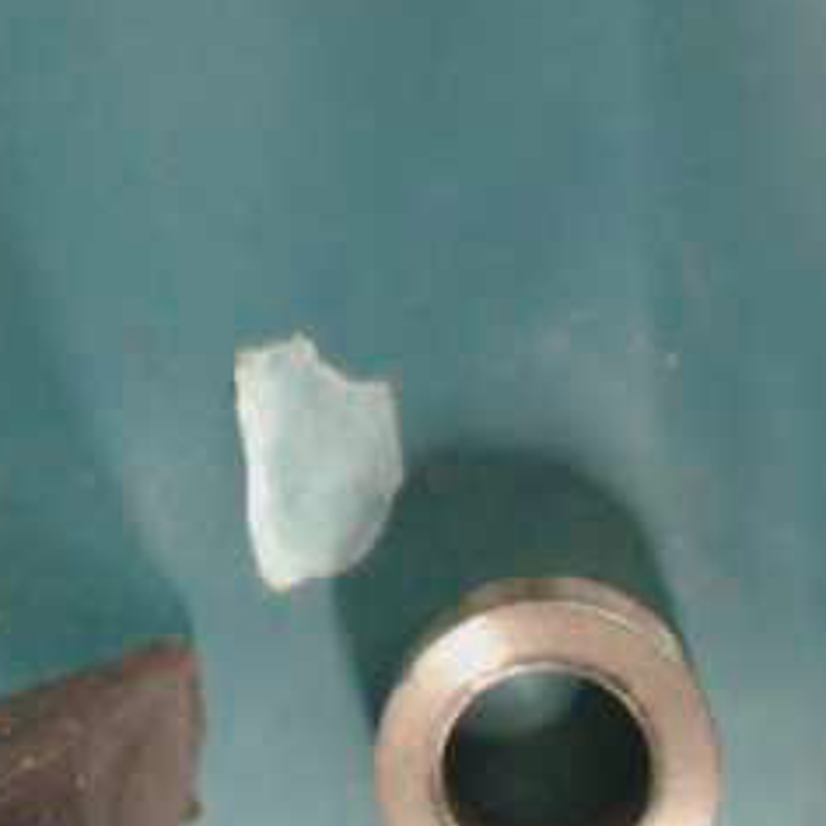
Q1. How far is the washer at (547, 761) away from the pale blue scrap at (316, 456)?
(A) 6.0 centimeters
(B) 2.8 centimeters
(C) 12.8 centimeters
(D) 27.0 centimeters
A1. (B) 2.8 centimeters

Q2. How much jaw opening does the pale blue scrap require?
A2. 1.2 centimeters

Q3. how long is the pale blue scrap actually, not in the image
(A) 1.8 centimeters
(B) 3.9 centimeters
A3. (A) 1.8 centimeters

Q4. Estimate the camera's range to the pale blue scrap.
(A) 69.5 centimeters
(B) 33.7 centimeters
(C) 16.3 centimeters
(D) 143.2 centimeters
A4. (C) 16.3 centimeters

